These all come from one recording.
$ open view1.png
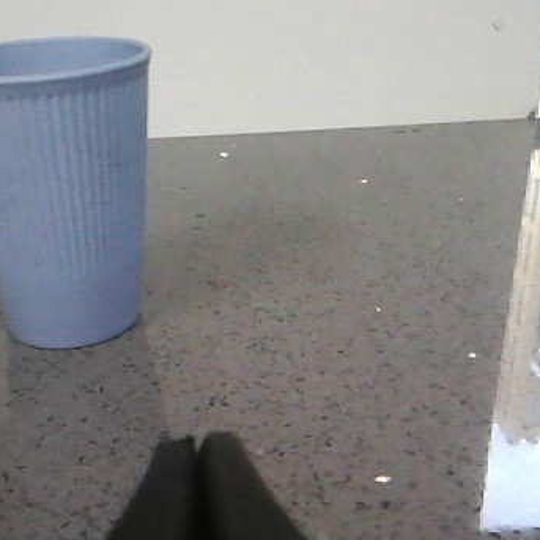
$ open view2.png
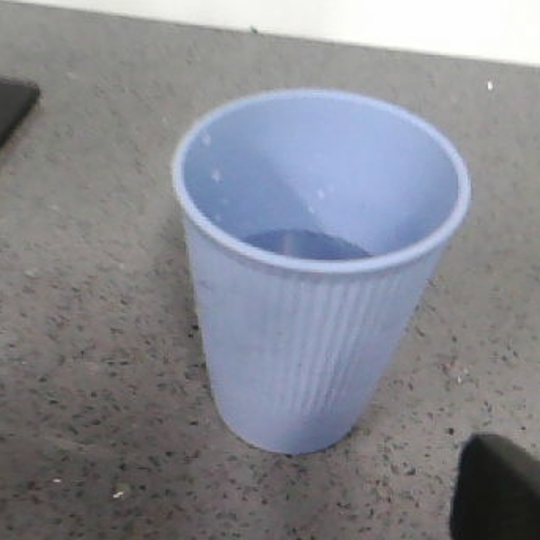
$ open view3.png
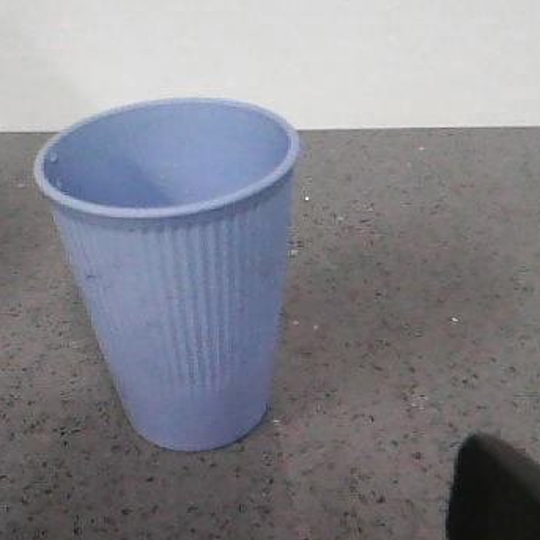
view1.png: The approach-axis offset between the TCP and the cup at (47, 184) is 15.9cm.
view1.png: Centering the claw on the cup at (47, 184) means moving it 5.1cm left and 1.1cm up.
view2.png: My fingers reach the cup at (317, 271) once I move 2.8cm right, 0.8cm up and 7.8cm forward.
